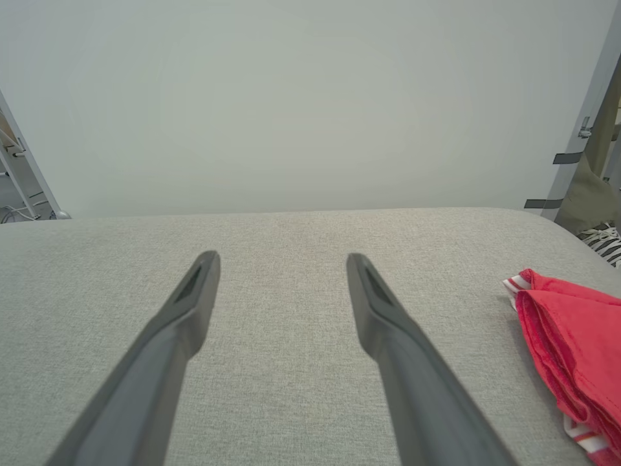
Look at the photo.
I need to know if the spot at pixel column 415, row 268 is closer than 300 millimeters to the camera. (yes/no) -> No
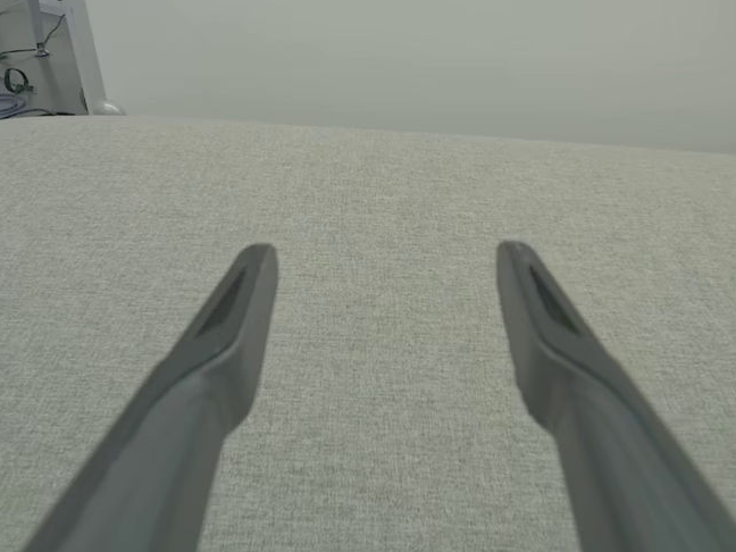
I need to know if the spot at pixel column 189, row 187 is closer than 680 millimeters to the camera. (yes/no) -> Yes
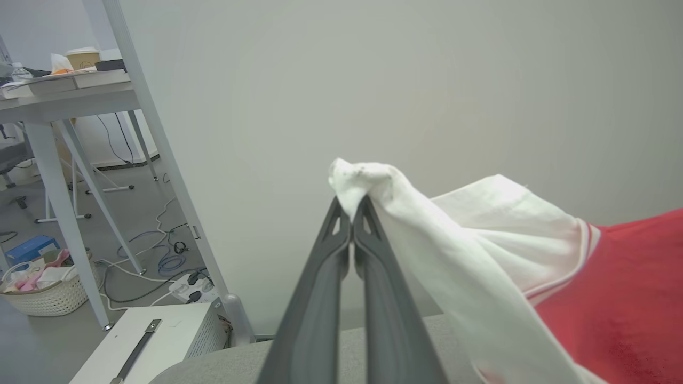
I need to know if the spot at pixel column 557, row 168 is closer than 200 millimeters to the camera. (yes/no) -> No
